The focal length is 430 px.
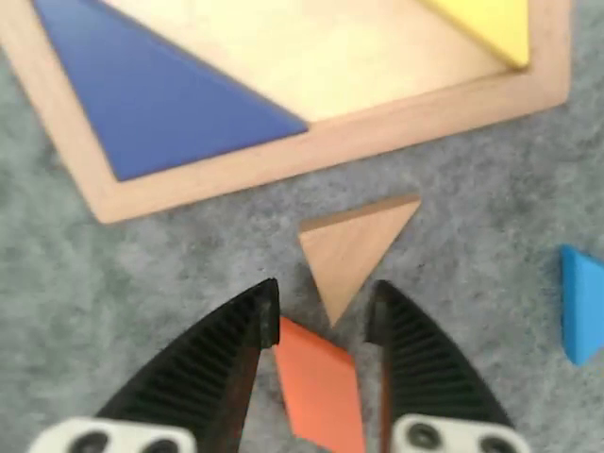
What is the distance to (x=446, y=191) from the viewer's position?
131 mm

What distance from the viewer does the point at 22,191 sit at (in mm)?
119

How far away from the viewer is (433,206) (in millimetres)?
133

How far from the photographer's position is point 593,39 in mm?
116

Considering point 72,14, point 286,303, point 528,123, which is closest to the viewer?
point 72,14

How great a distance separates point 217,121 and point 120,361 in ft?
0.306

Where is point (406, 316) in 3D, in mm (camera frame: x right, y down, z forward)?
(27, 24, 108)

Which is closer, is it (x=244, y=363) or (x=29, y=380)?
(x=244, y=363)

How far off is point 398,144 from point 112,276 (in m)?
0.094

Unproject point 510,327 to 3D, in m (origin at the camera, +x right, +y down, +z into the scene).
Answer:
(0.079, 0.040, 0.160)

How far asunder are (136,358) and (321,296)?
0.068 meters

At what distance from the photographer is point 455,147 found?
0.411 ft

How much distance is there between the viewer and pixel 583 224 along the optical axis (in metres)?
0.143

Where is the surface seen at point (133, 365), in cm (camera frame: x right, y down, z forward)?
(-5.7, 5.0, 15.0)

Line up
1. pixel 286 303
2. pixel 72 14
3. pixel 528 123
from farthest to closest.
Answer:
pixel 286 303 > pixel 528 123 > pixel 72 14

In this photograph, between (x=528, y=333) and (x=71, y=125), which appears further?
(x=528, y=333)

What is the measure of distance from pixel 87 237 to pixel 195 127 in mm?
50

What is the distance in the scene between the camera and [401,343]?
10.0cm

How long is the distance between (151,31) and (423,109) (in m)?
0.070

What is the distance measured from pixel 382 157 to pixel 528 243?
0.061 m

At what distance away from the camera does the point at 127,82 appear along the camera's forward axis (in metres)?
0.102

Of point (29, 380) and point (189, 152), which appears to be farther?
point (29, 380)

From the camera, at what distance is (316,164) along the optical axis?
117mm
